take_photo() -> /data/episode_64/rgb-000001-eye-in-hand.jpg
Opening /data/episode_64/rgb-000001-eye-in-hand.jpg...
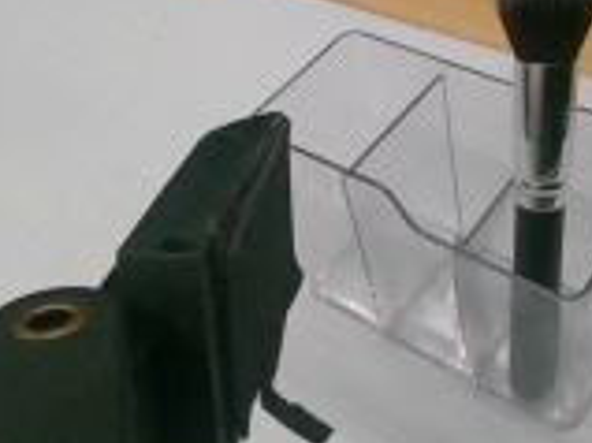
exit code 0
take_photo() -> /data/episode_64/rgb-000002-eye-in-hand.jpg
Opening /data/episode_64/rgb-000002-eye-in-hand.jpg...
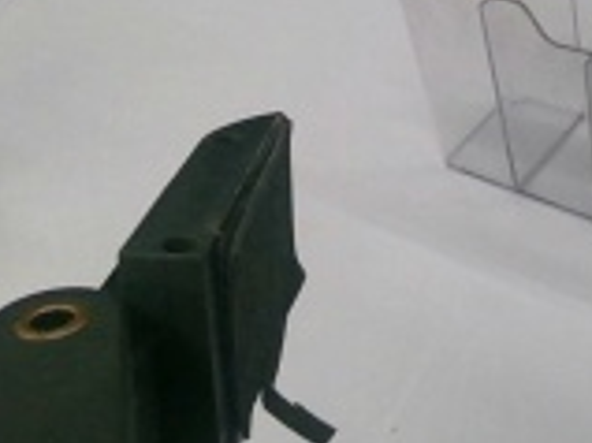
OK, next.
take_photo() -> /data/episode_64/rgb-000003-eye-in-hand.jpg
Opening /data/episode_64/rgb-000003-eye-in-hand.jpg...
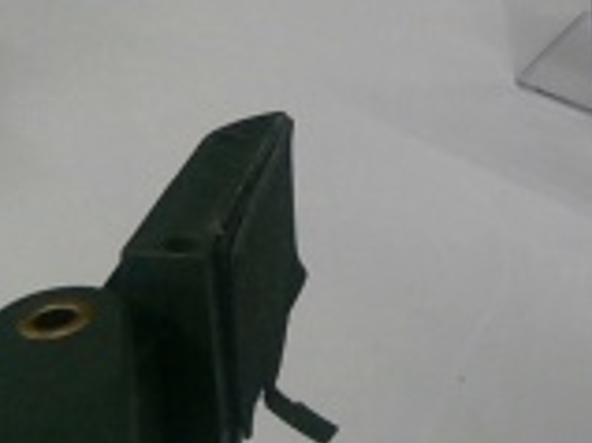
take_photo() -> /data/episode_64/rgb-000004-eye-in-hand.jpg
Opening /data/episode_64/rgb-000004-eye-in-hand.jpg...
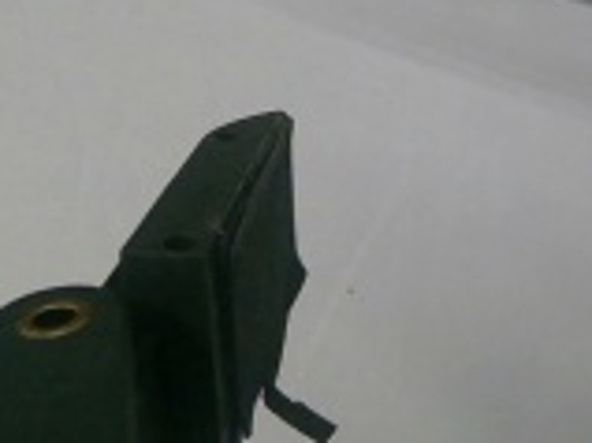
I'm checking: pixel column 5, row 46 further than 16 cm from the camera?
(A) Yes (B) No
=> (A)
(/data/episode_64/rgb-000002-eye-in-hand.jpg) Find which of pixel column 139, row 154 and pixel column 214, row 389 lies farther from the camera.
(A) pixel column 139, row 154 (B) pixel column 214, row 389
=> (A)
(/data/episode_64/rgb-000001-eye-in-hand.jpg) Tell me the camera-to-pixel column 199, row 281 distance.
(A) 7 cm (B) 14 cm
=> (A)
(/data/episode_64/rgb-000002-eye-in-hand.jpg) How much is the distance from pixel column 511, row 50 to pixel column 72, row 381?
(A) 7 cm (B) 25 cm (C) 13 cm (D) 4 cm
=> (B)
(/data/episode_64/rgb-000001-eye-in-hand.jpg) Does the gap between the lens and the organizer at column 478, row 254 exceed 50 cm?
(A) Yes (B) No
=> (B)
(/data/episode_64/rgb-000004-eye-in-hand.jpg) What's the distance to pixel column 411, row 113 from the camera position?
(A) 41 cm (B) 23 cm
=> (B)
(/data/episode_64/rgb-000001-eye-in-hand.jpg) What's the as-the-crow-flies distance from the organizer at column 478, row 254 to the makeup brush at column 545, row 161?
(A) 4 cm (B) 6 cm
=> (A)
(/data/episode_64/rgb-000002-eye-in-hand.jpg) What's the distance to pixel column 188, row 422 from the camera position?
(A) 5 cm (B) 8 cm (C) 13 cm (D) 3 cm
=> (B)
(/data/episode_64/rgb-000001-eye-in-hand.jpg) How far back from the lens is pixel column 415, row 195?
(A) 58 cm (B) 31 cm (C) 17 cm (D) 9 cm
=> (B)
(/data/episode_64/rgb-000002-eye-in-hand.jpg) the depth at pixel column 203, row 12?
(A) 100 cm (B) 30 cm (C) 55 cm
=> (C)
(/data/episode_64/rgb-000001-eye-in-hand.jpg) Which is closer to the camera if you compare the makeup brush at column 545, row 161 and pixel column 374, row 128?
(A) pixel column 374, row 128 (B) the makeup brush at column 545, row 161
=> (B)
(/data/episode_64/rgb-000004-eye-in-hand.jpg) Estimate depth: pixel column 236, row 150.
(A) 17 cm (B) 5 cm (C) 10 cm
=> (C)
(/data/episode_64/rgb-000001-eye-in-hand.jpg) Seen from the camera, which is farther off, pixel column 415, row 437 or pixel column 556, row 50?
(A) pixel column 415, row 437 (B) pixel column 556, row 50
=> (A)
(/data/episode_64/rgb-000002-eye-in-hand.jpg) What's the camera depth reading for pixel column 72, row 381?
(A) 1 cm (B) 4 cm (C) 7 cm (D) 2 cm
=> (C)
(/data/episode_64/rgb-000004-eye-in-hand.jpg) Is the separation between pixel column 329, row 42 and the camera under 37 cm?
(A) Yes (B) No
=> (A)
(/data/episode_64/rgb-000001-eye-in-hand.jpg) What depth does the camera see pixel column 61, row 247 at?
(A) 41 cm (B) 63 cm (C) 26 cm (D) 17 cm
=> (A)
